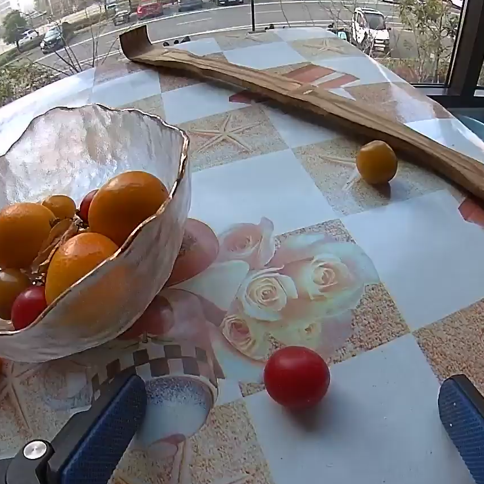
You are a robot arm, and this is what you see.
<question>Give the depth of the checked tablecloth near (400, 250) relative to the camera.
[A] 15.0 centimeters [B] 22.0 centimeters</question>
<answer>[A]</answer>
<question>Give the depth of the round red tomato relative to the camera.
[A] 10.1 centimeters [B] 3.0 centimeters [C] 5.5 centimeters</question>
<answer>[A]</answer>
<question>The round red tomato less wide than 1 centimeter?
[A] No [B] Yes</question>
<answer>[A]</answer>
